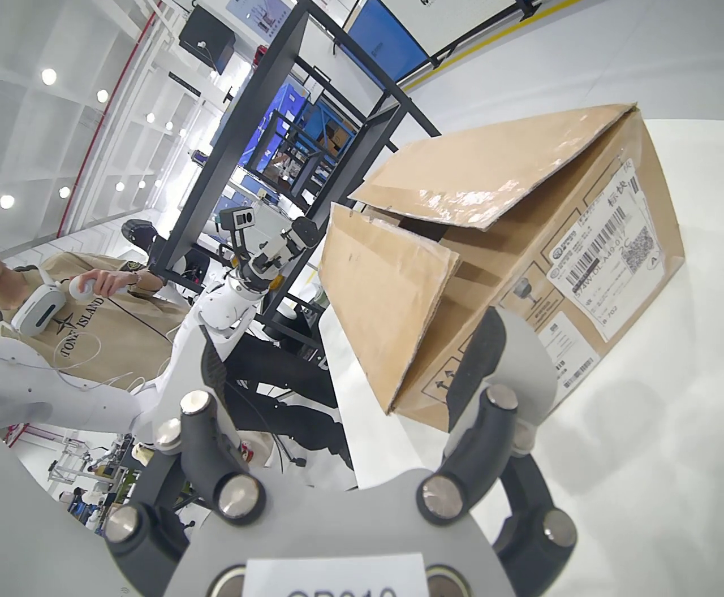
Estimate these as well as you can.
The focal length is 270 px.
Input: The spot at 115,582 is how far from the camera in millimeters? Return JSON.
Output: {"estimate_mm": 314}
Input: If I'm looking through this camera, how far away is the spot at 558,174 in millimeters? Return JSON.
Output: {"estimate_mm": 159}
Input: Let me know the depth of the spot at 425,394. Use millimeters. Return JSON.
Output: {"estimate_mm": 187}
